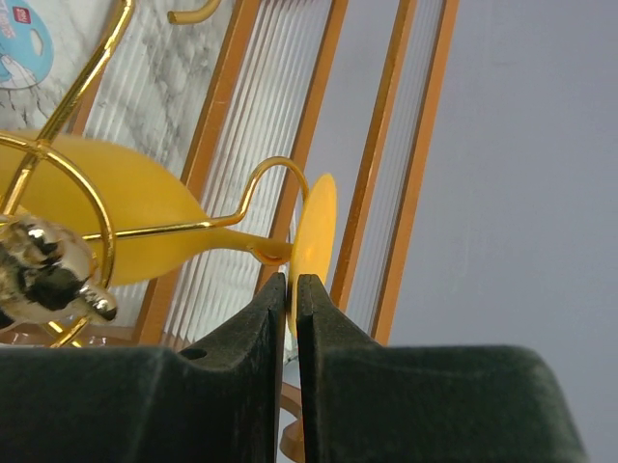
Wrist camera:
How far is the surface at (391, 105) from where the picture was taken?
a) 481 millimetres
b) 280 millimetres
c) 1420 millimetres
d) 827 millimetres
b

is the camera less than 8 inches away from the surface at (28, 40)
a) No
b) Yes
a

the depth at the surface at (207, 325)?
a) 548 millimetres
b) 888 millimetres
a

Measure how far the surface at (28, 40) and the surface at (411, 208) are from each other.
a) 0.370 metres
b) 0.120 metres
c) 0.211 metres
a

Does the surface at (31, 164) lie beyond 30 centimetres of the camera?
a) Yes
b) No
b

